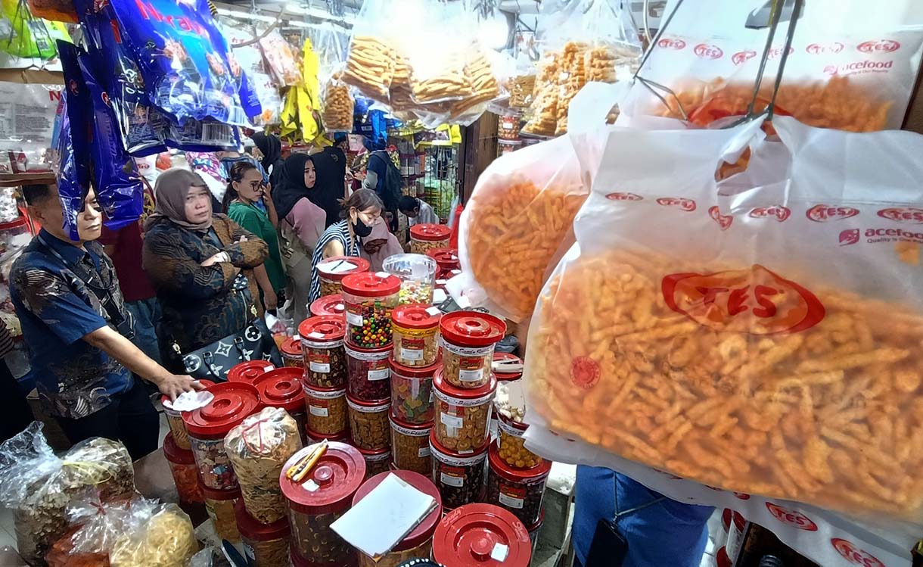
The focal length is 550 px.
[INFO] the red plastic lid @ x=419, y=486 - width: 0.17 m
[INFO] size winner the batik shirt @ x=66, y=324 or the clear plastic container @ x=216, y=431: the batik shirt
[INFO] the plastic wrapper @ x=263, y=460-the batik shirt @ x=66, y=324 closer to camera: the plastic wrapper
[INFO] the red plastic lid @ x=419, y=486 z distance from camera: 1.24 m
